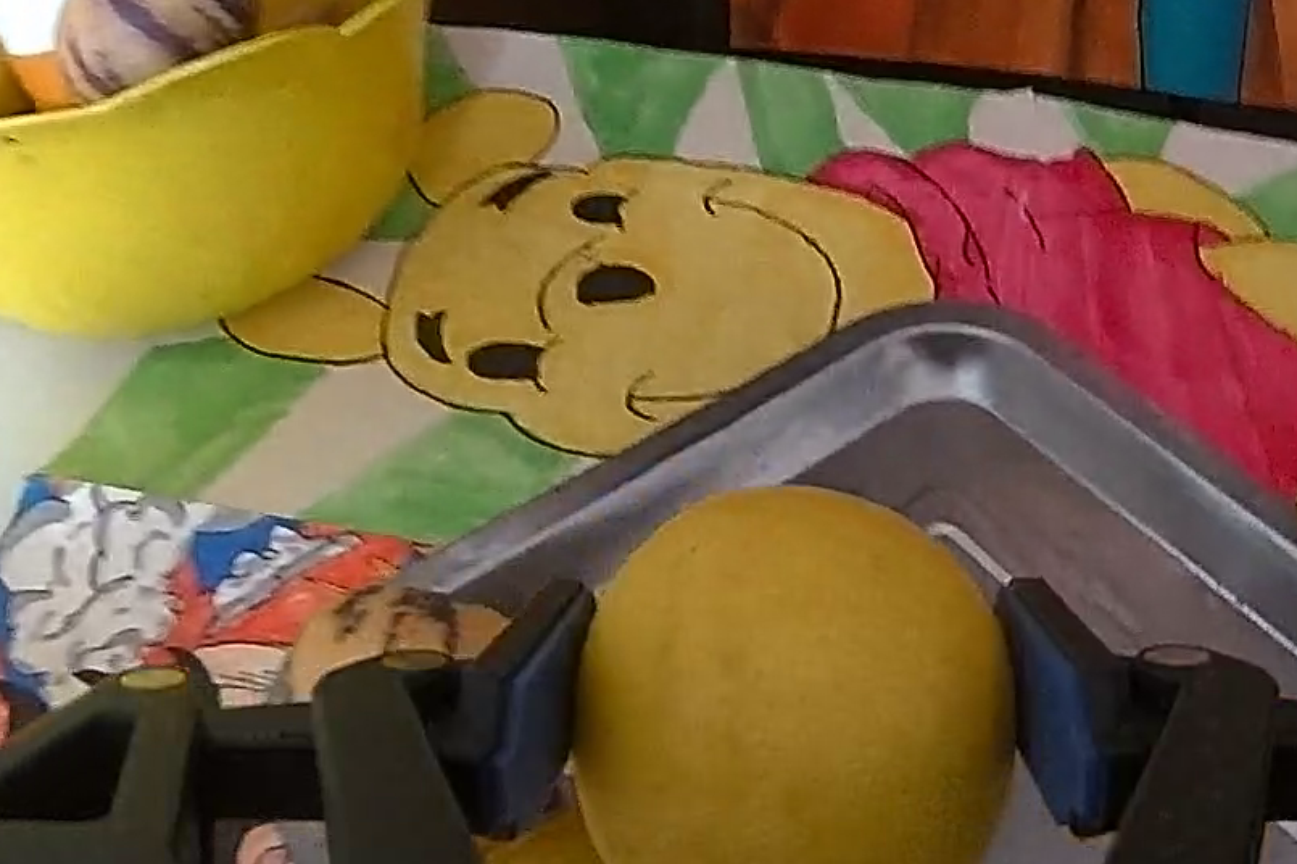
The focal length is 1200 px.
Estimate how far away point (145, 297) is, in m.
0.30
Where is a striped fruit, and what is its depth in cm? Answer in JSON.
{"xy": [169, 0], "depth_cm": 24.1}
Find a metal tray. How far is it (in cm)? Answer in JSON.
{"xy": [948, 416], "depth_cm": 28.7}
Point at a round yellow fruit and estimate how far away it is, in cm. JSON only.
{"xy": [796, 692], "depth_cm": 11.5}
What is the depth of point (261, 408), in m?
0.30
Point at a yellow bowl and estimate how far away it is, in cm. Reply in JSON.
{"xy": [169, 205], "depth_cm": 27.5}
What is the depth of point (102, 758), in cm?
8.0
